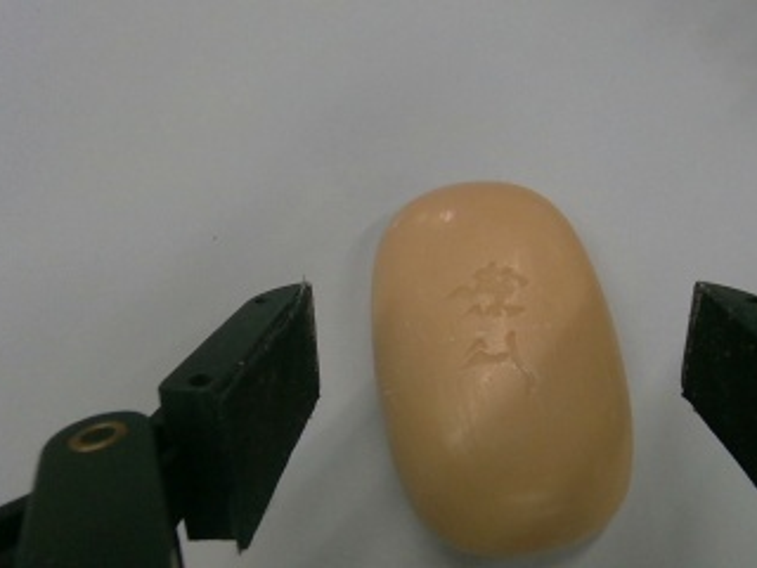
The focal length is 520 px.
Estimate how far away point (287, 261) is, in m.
0.152
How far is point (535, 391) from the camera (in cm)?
11.1
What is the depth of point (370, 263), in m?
0.152
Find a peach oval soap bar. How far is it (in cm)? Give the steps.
Position in the image: (497, 358)
Endpoints: (382, 390), (616, 345)
Span in pixels = √((616 - 382)² + (390 - 345)²) = 238 px
Physical span ≈ 5.6 cm
Distance = focal length · physical span / span in pixels = 520 · 5.6 / 238 = 12.2 cm
